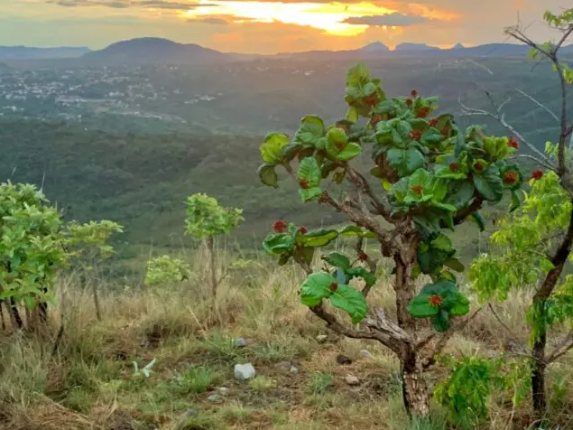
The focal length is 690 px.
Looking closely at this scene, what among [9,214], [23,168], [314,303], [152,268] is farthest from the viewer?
[23,168]

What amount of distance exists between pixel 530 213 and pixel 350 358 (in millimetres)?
1861

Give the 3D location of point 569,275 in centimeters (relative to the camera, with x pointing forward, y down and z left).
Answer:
(367, 33, -158)

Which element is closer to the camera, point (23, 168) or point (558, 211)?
point (558, 211)

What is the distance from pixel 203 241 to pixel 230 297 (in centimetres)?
67

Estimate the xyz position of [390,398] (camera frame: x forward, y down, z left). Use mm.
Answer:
(4139, 1130, -638)

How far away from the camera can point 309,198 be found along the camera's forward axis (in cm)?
332

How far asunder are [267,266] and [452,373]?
190 inches

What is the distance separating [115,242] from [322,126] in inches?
1339

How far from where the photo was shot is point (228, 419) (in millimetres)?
4206

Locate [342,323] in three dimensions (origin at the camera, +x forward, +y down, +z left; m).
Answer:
(3.61, 0.58, -0.30)

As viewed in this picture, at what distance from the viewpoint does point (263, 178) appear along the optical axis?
3.60m

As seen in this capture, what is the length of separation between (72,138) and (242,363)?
56513 millimetres

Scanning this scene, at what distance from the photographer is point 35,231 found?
489 cm

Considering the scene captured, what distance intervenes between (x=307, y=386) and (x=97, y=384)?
1.39 metres

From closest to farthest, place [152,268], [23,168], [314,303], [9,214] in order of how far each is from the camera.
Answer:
[314,303] → [9,214] → [152,268] → [23,168]

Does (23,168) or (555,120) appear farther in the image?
(23,168)

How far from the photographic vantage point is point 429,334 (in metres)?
3.59

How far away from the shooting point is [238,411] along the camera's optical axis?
423 cm

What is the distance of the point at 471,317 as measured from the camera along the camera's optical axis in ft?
12.0

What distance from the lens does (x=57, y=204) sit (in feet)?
18.3

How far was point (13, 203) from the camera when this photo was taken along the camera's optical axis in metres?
4.99

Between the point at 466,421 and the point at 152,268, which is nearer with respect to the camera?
the point at 466,421
